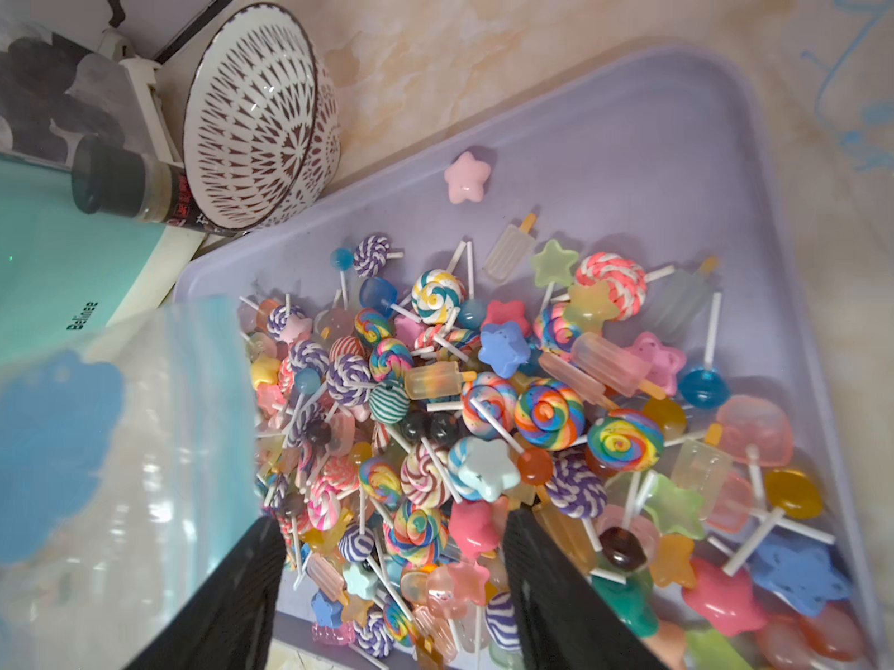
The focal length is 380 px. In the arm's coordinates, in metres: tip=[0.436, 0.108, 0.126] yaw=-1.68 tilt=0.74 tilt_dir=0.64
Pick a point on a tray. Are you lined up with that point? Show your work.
Tray: at (631, 157)
Spot straight below the gripper: (489, 462)
Offset right in the picture: about 0.054 m
Offset up in the picture: about 0.125 m
Picture right, in the arm's axes = (cos(yaw), sin(yaw)) = (cos(-1.68), sin(-1.68)) = (-0.109, -0.994)
Picture up, in the arm's axes = (-sin(yaw), cos(yaw)) = (0.994, -0.109)
Move = offset right * picture right + offset up * picture up = 0.054 * (-0.109, -0.994) + 0.125 * (0.994, -0.109) = (0.118, -0.067) m
New position = tip + move = (0.436, 0.108) + (0.118, -0.067) = (0.554, 0.041) m
Length of the move = sqrt(0.118^2 + (-0.067)^2) = 0.136 m
Lined up (within 0.02 m)? 0.136 >= 0.02, so no
